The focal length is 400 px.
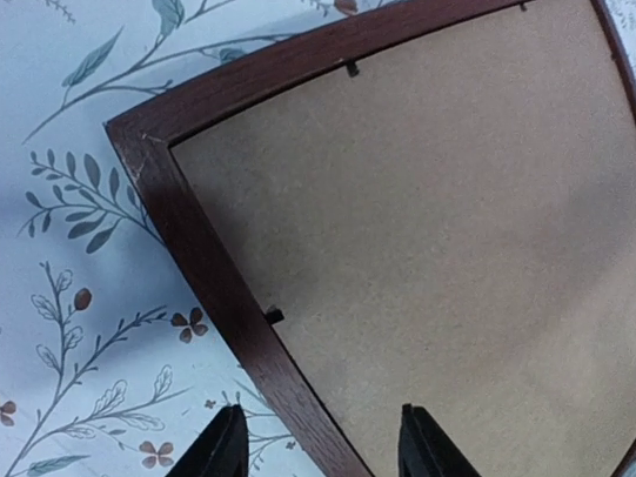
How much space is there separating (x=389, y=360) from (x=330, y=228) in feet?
0.19

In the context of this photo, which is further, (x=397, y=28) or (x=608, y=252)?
(x=608, y=252)

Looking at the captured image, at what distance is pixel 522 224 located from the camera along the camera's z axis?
0.596 feet

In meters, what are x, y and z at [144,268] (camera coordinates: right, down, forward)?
(-0.058, 0.010, 0.126)

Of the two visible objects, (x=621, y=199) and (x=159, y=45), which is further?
(x=621, y=199)

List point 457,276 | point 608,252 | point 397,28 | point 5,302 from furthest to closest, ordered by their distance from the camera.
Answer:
1. point 608,252
2. point 457,276
3. point 397,28
4. point 5,302

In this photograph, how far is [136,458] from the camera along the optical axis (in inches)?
4.96

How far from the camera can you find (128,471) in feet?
0.41

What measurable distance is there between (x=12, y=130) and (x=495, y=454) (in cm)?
26.8

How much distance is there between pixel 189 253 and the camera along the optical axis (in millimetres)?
118

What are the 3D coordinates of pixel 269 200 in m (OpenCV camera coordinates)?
(-0.016, -0.013, 0.133)

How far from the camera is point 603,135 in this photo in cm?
21.5

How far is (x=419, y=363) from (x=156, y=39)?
16.3 centimetres

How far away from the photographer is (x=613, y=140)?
220 millimetres

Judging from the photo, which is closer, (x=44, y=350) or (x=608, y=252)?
(x=44, y=350)

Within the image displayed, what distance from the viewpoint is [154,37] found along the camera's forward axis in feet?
0.40

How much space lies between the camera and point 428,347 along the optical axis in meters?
0.16

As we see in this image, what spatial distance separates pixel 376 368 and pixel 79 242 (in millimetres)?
119

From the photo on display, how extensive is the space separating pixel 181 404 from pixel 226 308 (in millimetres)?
44

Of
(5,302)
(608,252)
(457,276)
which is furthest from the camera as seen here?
(608,252)

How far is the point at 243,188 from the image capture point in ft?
0.42

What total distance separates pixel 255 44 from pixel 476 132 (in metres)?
0.10

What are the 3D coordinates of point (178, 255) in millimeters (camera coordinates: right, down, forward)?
(-43, 5, 117)
